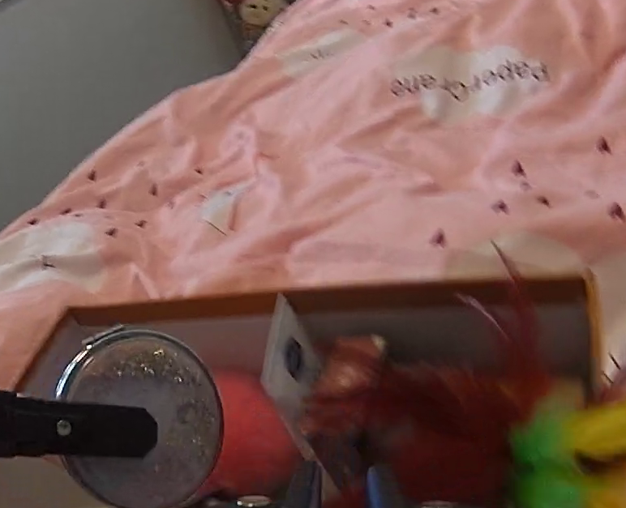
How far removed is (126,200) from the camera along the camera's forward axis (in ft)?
2.283

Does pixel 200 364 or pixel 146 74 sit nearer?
pixel 200 364

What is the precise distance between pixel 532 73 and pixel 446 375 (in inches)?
18.27

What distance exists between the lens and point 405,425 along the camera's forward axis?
0.213m

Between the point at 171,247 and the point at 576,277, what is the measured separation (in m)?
0.424

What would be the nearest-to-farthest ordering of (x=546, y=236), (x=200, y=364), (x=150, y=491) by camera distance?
(x=150, y=491), (x=200, y=364), (x=546, y=236)

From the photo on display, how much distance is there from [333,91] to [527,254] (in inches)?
15.36

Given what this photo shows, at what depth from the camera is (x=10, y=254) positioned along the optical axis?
0.596 metres

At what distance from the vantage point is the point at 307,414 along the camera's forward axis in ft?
0.843

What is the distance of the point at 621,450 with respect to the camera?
0.494 ft

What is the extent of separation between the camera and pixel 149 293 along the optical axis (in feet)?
1.667

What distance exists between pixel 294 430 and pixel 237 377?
68mm

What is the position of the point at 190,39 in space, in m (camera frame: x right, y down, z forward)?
(-0.446, -0.790, 2.092)

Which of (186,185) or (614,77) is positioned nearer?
(614,77)

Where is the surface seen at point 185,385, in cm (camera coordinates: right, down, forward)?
(-5.0, 5.0, 22.8)

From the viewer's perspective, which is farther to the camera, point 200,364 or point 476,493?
point 200,364

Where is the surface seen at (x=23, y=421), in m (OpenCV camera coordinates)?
(-0.082, 0.045, 0.152)

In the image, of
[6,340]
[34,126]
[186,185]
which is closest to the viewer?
[6,340]

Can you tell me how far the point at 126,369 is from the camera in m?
0.217

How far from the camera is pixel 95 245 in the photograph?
571 mm

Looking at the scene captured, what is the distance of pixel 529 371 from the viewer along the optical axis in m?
0.205

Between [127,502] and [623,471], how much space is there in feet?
0.556

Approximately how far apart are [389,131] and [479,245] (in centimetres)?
26.0
